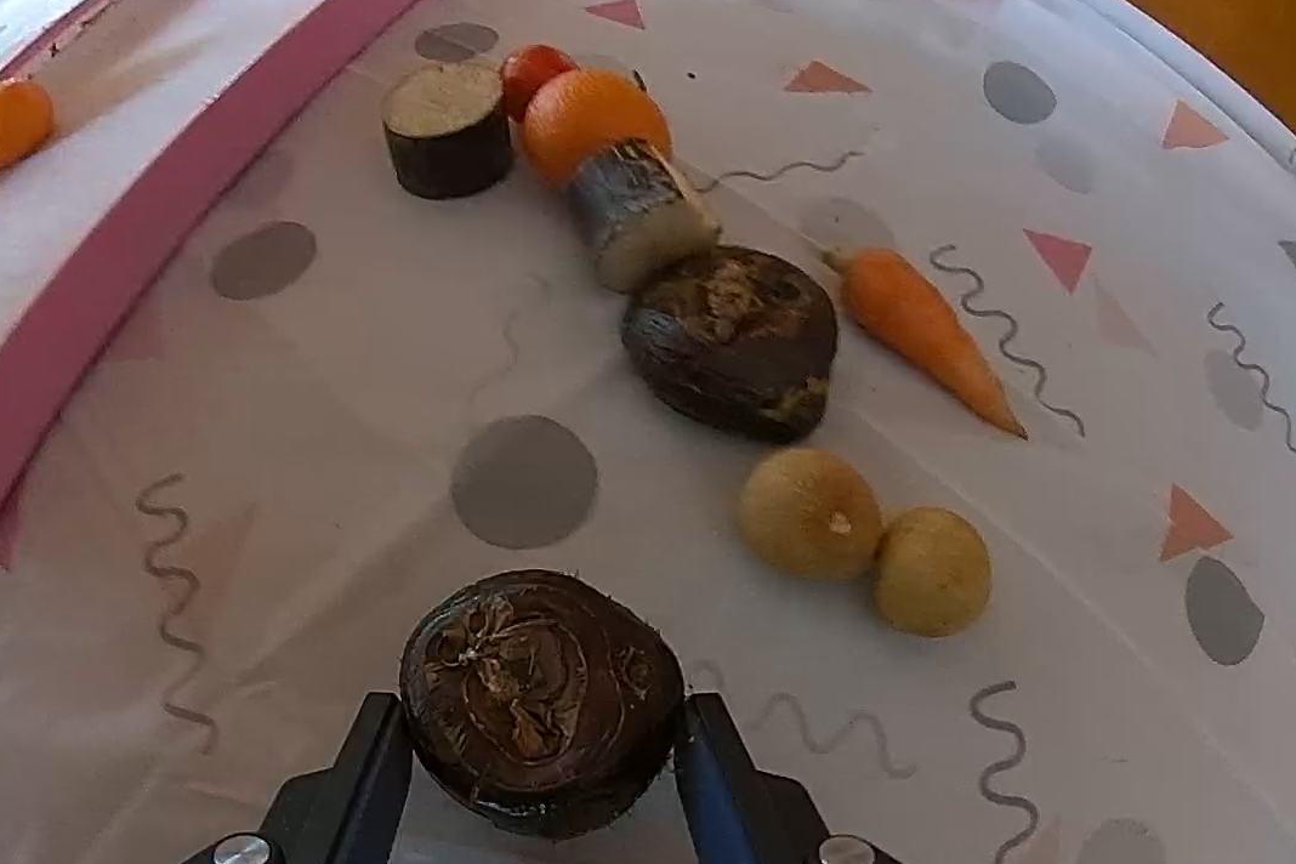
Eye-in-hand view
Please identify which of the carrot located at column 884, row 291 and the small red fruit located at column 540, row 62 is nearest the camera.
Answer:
carrot
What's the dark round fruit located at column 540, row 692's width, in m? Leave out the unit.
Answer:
0.043
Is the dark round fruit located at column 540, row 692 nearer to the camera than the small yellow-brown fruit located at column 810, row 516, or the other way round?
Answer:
dark round fruit
